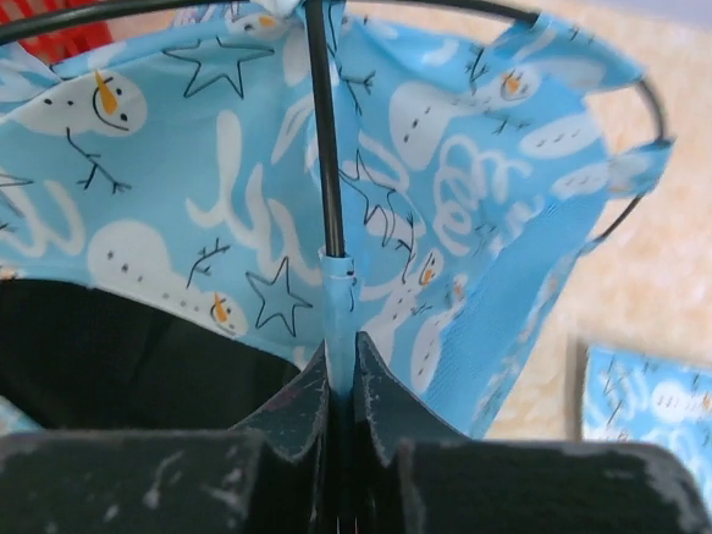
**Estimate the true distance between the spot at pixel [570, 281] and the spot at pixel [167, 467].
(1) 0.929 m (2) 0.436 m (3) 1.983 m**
2

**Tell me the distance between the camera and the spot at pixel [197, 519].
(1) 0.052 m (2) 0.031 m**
2

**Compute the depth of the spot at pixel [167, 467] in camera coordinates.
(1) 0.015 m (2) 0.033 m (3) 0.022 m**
2

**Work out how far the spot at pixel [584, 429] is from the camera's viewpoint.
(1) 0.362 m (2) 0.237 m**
1

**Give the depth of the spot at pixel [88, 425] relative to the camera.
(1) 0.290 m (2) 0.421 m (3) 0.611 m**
1

